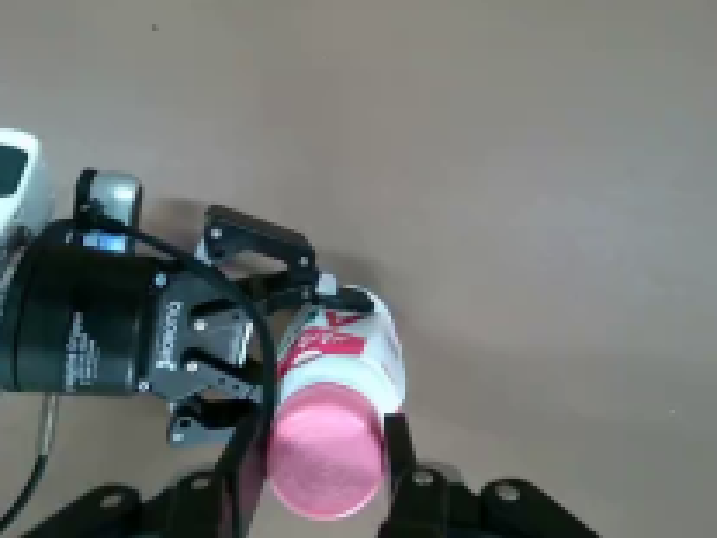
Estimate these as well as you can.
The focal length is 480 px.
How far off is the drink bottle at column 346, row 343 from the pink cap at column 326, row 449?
Looks like 2.0 inches.
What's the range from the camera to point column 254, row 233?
Maybe 8.7 inches.
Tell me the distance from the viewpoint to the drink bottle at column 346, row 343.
Maybe 7.2 inches.
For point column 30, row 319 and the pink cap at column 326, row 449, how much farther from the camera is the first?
Depth difference is 1.6 inches.
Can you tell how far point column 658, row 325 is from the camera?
The camera is 14.1 inches from point column 658, row 325.
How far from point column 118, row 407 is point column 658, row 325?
Roughly 16.2 inches in a straight line.
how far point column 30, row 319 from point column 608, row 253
14.2 inches
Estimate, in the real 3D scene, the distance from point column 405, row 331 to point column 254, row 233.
Approximately 6.7 inches.
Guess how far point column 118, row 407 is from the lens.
Close to 13.9 inches.
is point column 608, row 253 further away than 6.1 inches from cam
Yep.
